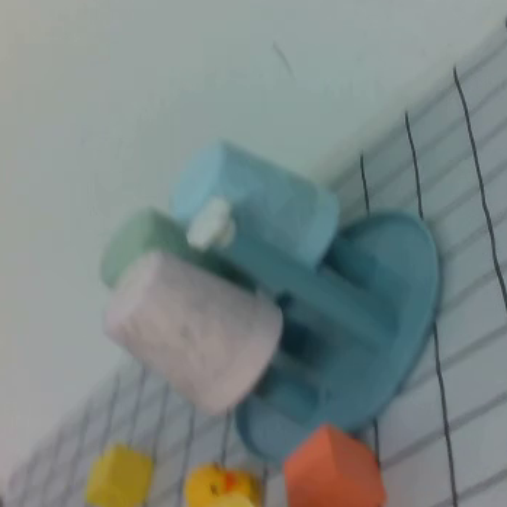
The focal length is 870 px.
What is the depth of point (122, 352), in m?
0.74
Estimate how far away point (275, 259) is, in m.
0.44
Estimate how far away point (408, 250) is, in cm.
48.3
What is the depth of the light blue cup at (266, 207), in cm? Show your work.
Actual size ~ 9.3 cm
Endpoints: (183, 174), (334, 235)
Size in pixels = sqrt((334 - 183)**2 + (235 - 174)**2) = 163 px
Distance = focal length * actual size / size in pixels = 870 * 9.3 / 163 = 49.6 cm
